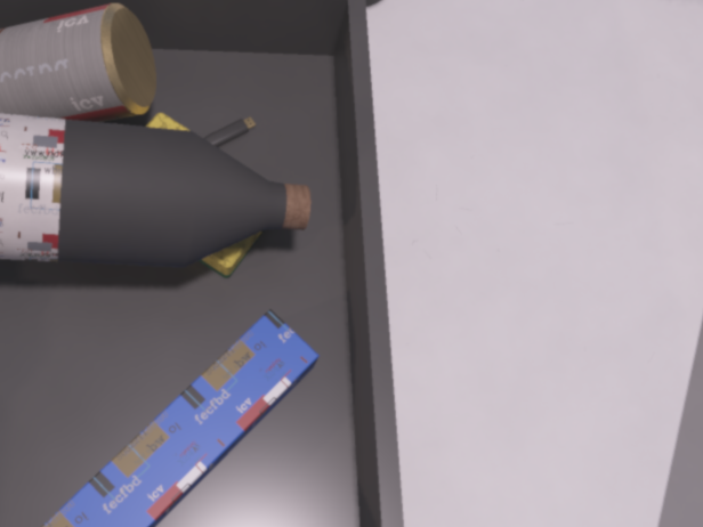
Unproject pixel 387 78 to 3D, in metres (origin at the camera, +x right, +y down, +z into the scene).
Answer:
(0.028, -0.147, 0.723)

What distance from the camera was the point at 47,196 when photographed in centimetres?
51.4

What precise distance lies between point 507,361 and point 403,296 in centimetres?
8.6

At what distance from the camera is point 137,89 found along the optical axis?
0.600 m

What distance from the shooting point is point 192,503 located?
1.901ft

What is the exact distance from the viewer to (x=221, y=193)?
21.78 inches

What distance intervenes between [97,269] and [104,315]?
0.110ft

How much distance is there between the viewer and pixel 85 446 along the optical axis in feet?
1.906

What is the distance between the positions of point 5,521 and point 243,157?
0.297 m

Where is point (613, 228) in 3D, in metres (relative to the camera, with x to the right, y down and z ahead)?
(0.200, -0.027, 0.706)

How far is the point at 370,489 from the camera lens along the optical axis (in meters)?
0.558

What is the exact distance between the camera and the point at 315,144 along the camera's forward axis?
2.257 feet

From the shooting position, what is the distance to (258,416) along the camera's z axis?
1.882ft

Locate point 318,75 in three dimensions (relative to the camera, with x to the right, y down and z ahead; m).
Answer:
(-0.025, -0.147, 0.710)

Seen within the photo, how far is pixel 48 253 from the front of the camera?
21.17 inches
